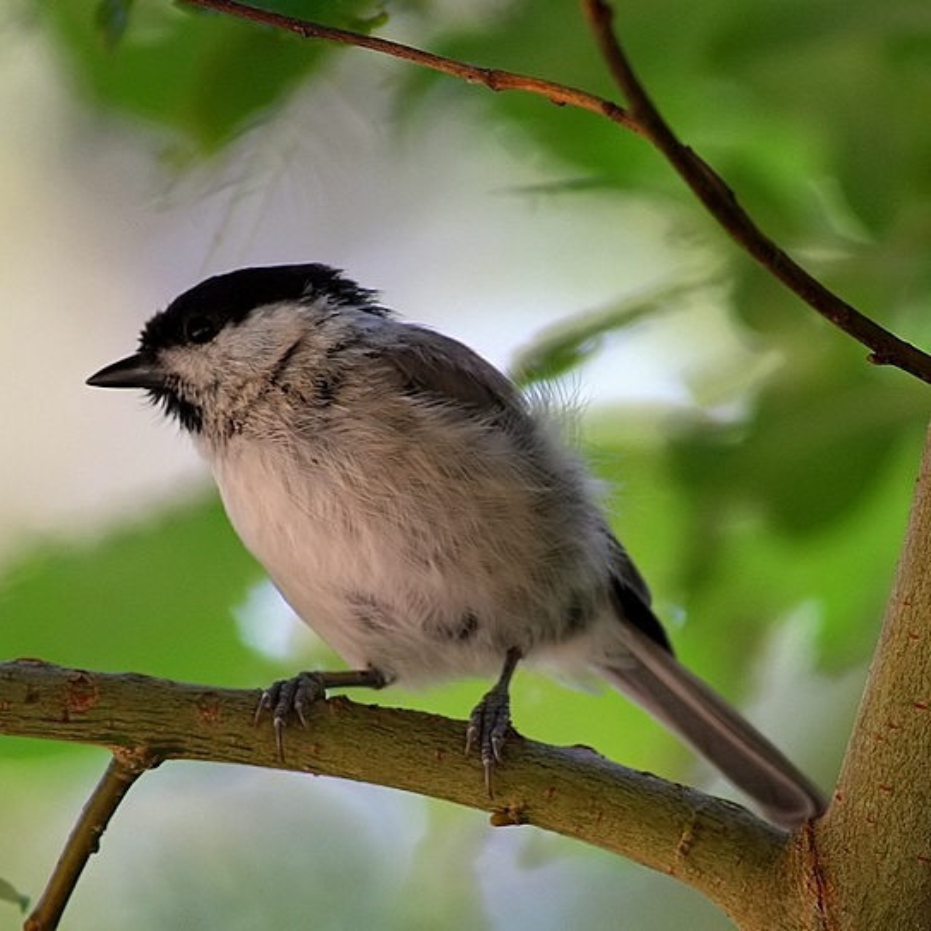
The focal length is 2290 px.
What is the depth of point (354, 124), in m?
0.289
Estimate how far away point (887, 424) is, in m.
0.283
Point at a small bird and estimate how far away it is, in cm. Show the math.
Pixel: (417, 511)
Endpoints: (170, 306), (803, 820)
Apparent span = √((803 - 170)² + (820 - 306)²) = 815 px
Real span ≈ 12.1 cm
Depth = focal length · real span / apparent span = 2290 · 12.1 / 815 = 34.0 cm
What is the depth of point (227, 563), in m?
0.315
